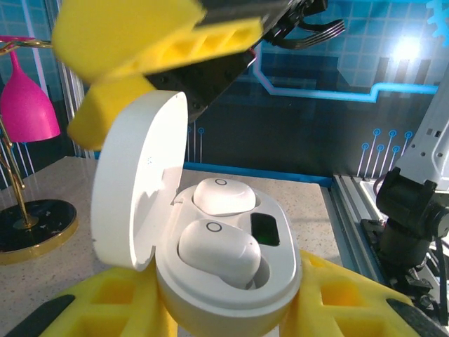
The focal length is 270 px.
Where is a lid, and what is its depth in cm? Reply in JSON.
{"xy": [137, 189], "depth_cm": 5.9}
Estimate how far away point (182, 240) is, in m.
0.07
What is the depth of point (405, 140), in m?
0.66
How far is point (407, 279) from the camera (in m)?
0.38
